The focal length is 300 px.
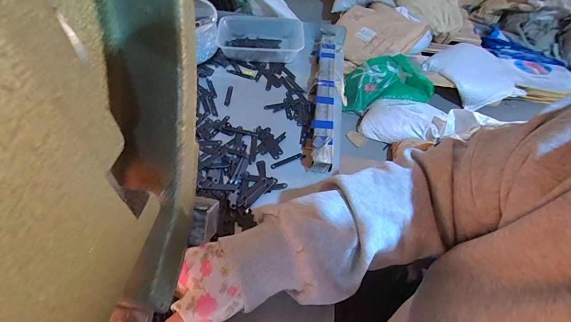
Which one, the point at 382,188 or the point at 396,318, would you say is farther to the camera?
the point at 396,318

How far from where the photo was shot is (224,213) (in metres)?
0.372

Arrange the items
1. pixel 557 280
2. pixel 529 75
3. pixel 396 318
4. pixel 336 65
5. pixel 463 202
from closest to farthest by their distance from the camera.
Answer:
pixel 557 280 → pixel 463 202 → pixel 396 318 → pixel 336 65 → pixel 529 75

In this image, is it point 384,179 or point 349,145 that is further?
point 349,145

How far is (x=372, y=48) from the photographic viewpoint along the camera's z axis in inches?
72.07

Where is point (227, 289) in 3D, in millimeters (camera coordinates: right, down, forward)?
(-44, 98, 231)

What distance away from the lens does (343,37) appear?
0.617 metres

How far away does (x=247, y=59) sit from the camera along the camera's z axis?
0.576 m

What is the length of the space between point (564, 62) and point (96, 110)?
285.0 centimetres

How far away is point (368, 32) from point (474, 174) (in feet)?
6.082

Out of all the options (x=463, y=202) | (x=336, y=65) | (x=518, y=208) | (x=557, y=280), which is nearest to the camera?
(x=557, y=280)

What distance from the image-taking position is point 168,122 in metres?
0.130

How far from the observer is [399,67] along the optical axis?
173.5 centimetres

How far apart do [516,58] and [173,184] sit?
103.83 inches

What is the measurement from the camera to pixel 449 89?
1758mm

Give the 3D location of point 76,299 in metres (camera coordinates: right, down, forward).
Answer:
(-0.056, 0.037, 0.081)

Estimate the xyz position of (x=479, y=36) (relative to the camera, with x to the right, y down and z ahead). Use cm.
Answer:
(142.0, -90.5, 220.4)

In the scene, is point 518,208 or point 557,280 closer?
point 557,280

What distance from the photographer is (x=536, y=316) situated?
18.6cm

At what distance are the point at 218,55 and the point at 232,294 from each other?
1.530ft

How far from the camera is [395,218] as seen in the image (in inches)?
11.08

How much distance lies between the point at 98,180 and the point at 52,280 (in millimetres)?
26
